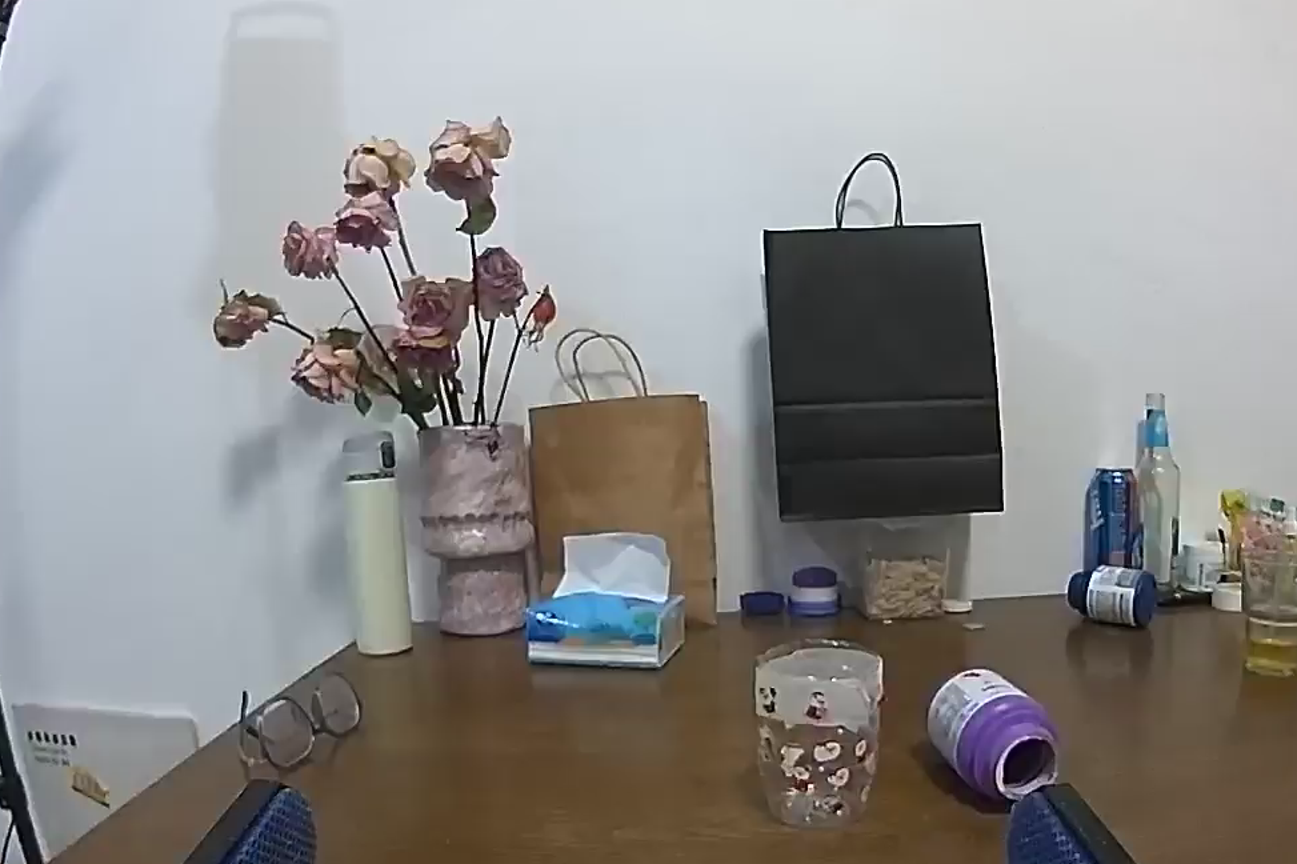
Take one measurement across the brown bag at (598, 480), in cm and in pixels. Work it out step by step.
Actual size: about 20.9 cm
Endpoints: (534, 484), (711, 474)
Size in pixels = sqrt((711 - 534)^2 + (484 - 474)^2) = 177 px
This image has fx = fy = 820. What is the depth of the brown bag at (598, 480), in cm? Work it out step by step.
Distance = focal length * actual size / size in pixels = 820 * 20.9 / 177 = 96.8 cm
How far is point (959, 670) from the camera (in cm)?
71.4
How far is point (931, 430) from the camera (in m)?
0.856
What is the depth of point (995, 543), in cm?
100.6
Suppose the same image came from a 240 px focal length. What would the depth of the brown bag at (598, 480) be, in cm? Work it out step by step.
Distance = focal length * actual size / size in pixels = 240 * 20.9 / 177 = 28.3 cm
